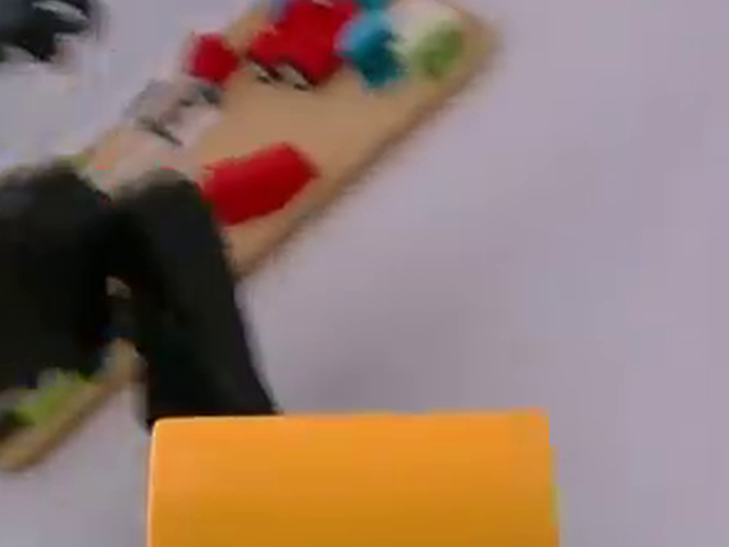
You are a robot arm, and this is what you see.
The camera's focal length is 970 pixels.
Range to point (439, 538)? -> 0.070 m
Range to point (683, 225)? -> 0.387 m
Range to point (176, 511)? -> 0.072 m
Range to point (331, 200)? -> 0.533 m
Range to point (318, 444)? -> 0.074 m
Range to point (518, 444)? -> 0.073 m
